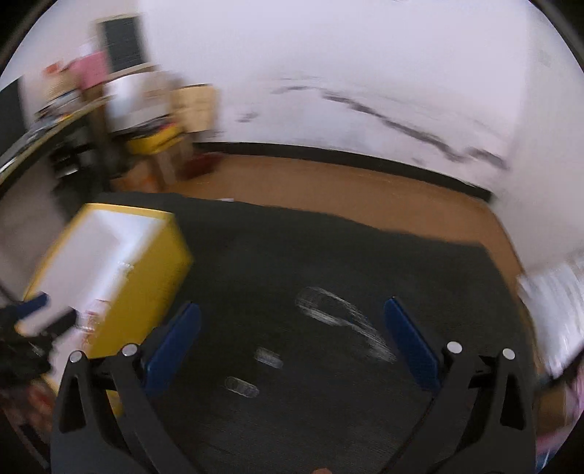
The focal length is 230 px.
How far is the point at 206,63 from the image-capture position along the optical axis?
1.101m

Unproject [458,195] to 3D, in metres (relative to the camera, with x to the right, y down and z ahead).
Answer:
(1.236, -0.327, 1.328)

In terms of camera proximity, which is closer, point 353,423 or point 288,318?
point 353,423

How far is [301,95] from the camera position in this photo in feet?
3.973

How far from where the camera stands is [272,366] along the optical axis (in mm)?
250

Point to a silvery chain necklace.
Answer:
(343,315)

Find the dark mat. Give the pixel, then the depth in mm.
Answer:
(329, 248), 388 mm

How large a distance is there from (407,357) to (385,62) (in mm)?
1461

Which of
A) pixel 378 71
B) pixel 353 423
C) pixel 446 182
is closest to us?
pixel 353 423

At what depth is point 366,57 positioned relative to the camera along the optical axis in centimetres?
93.7

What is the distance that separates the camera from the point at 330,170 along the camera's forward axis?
4.751 feet

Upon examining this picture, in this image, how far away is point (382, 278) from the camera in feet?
1.125

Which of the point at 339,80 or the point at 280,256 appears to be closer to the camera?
the point at 280,256

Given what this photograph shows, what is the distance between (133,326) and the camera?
229 millimetres

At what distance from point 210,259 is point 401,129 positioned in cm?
139.9

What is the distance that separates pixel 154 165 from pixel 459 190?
2.142 meters

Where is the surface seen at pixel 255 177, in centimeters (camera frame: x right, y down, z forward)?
(-24.0, -38.9, 137.3)

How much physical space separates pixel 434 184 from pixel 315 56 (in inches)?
47.14

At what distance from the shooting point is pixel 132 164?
107.4 centimetres
